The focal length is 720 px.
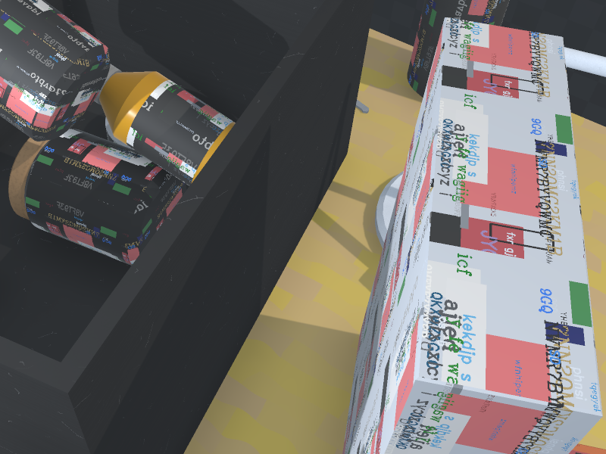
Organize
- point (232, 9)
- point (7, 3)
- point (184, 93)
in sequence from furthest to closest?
point (232, 9), point (184, 93), point (7, 3)

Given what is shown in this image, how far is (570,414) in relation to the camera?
21.6 cm

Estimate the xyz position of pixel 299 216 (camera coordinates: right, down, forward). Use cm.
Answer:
(-0.3, -0.9, 58.3)

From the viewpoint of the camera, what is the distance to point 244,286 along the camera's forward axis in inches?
19.26

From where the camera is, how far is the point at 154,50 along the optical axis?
68.2cm

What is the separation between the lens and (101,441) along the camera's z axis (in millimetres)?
334

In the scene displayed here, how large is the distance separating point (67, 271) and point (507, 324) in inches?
16.94

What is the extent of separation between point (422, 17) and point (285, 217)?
294 millimetres

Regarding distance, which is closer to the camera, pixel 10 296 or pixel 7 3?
pixel 7 3

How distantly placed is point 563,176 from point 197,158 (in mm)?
292

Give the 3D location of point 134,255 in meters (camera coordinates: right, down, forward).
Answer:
(-0.127, 0.021, 0.542)

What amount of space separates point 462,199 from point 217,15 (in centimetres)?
42.0

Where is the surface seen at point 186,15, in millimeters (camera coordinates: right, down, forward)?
(-103, -188, 637)

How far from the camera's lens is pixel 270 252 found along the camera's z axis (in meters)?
0.530

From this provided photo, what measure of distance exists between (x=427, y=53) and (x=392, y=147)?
10.1 centimetres

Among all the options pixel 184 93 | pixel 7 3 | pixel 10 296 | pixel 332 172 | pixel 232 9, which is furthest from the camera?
pixel 332 172

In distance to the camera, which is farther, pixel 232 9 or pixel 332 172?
pixel 332 172

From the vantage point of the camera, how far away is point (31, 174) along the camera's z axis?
1.771ft

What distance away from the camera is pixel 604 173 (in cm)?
70.5

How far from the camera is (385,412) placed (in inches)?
11.11

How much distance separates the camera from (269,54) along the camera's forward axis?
0.631m

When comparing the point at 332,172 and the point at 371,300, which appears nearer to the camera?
the point at 371,300

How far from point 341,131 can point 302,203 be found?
0.286ft
